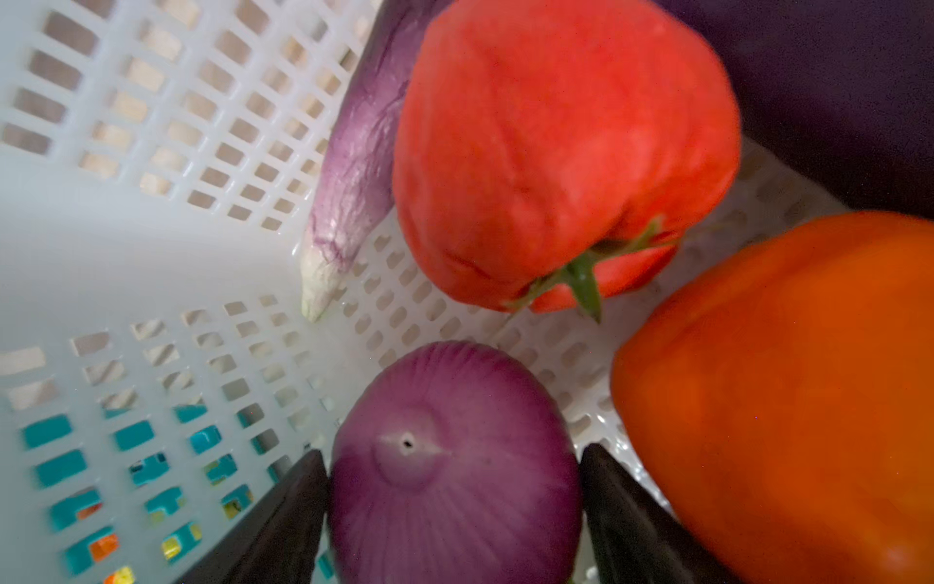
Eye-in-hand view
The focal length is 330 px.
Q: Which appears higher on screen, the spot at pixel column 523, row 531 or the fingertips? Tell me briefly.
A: In the image, the fingertips appear higher than the spot at pixel column 523, row 531.
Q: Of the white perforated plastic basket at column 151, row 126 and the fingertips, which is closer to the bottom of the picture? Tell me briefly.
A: The fingertips are nearer the bottom of the picture than the white perforated plastic basket at column 151, row 126.
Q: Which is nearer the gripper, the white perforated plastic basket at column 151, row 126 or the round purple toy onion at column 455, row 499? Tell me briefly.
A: The round purple toy onion is the nearer one.
